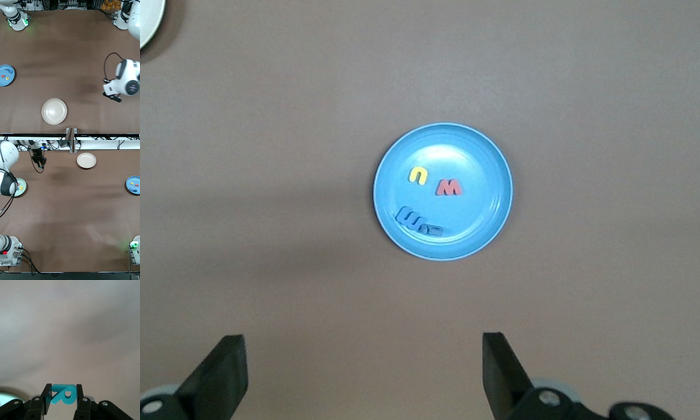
Operator: Please state the horizontal and vertical adjustment that aligns the gripper's axis with the blue plate located at x=442, y=193. A rough figure will do.
Robot: 88 mm to the right, 10 mm up
Operator: How far in front of the tool tip does the blue plate located at x=442, y=193 sit along the tool axis, ignoring sideways offset? A rough figure will do.
Robot: ~427 mm
